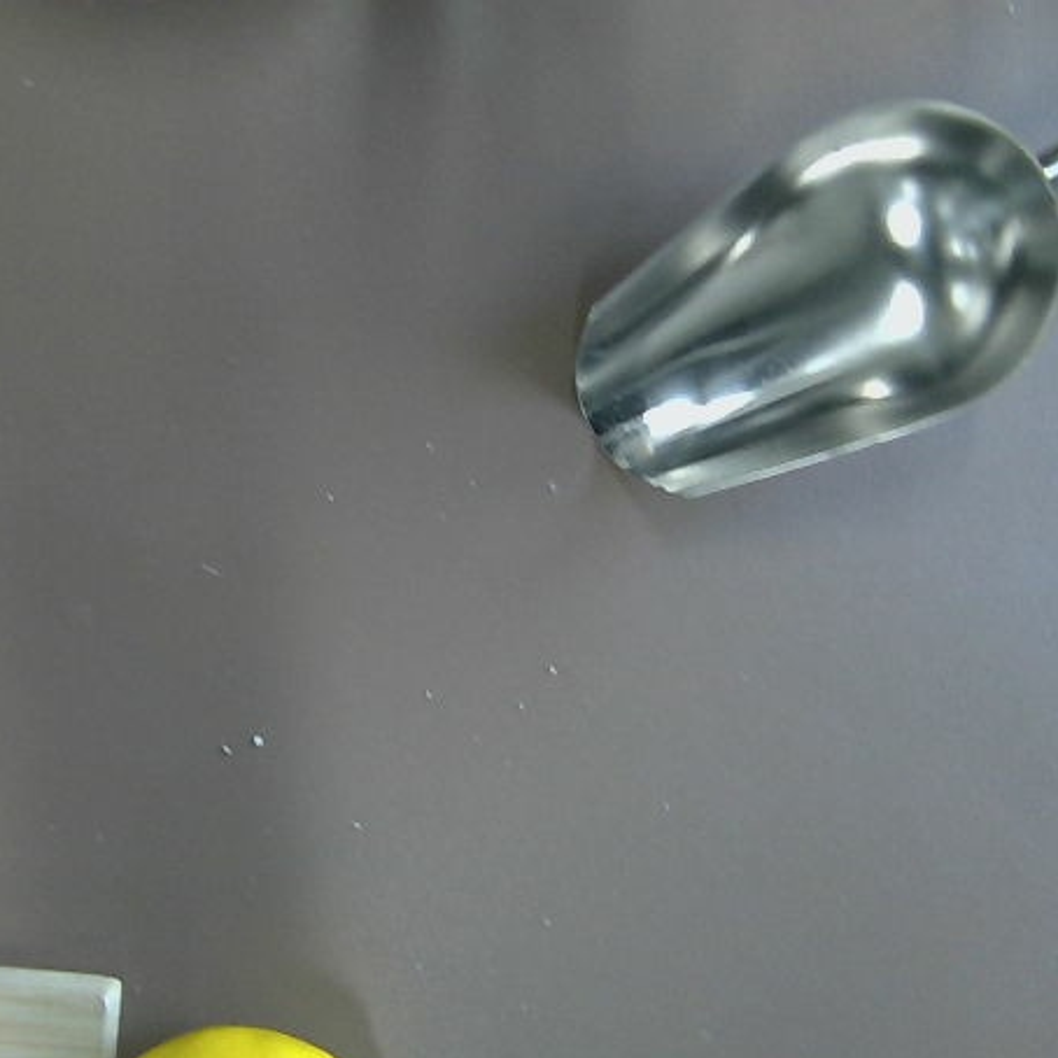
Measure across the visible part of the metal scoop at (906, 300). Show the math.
Real span ≈ 9.4 cm
Endpoints: (811, 138), (965, 401)
Span in pixels = √((965 - 811)² + (401 - 138)²) = 305 px
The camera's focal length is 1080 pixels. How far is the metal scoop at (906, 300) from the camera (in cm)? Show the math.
Distance = focal length × real span / span in pixels = 1080 × 9.4 / 305 = 33.3 cm
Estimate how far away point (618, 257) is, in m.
0.37
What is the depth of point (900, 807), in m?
0.37
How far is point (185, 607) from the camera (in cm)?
36.6
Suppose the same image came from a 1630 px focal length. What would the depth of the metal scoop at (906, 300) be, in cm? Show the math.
Distance = focal length × real span / span in pixels = 1630 × 9.4 / 305 = 50.2 cm
